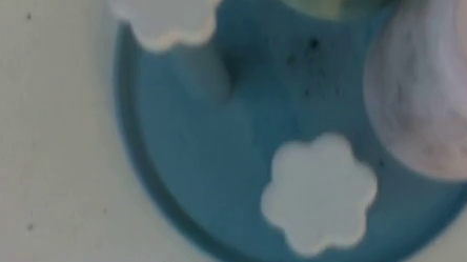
Let's figure out how wide the white flower-capped peg at [319, 196] is. Answer in cm.
around 3.0 centimeters
